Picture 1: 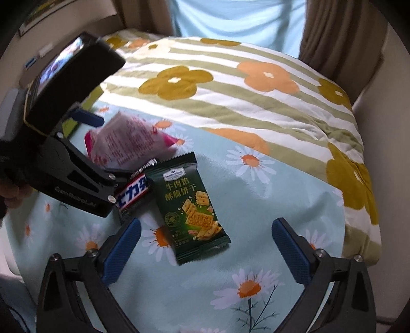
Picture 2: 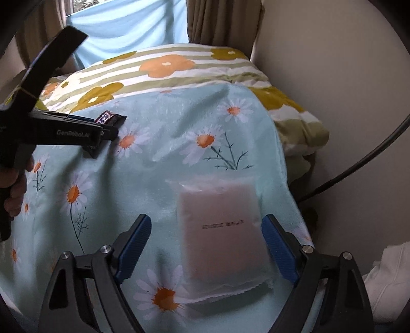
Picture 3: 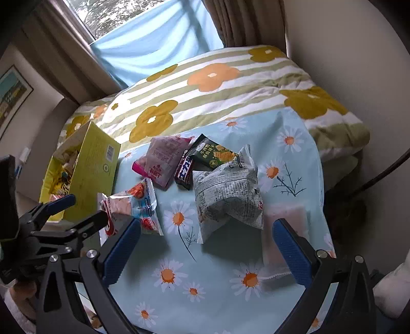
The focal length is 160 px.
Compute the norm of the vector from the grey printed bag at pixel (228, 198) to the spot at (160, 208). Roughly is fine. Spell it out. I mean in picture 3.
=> Sixteen centimetres
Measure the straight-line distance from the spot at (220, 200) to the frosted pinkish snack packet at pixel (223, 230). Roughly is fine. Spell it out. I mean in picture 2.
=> Two centimetres
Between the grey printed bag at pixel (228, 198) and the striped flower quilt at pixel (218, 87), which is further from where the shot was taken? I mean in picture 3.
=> The striped flower quilt
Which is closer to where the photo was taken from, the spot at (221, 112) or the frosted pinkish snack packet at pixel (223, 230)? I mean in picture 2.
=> The frosted pinkish snack packet at pixel (223, 230)
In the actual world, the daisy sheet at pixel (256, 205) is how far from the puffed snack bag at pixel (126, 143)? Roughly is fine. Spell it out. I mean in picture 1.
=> Fifteen centimetres
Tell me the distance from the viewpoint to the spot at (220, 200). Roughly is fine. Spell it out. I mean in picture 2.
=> Eleven centimetres
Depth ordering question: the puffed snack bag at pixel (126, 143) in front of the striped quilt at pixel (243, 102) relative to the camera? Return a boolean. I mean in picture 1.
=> True
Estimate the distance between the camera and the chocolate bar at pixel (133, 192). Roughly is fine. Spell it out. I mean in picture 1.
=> Fourteen centimetres
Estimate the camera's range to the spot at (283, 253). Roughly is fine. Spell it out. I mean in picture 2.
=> Seven centimetres
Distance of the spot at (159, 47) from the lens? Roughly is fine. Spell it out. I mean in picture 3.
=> One hundred centimetres
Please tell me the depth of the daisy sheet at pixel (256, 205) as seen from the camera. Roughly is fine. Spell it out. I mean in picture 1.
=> Fifteen centimetres
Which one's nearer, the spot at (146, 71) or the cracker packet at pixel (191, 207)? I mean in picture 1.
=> The cracker packet at pixel (191, 207)
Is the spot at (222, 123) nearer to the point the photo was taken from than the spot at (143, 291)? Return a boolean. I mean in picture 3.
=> False
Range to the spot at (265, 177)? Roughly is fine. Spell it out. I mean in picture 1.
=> Seventeen centimetres
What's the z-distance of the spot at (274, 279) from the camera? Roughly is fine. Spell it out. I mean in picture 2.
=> Ten centimetres
